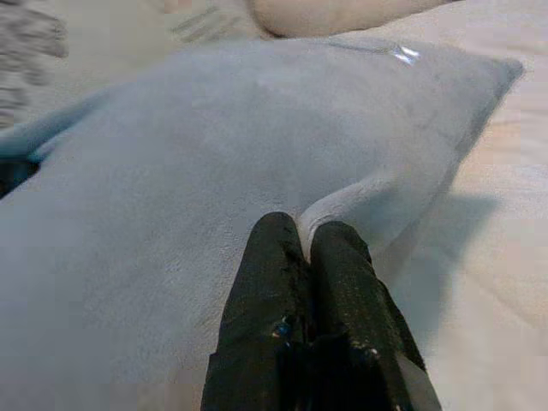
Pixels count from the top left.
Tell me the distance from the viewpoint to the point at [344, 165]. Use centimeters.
12 cm
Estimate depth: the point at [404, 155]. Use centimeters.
14 cm
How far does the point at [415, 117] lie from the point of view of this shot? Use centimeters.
17 cm
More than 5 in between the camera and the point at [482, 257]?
yes
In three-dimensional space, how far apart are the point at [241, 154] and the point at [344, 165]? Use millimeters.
38 mm
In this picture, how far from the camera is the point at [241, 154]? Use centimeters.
13 cm
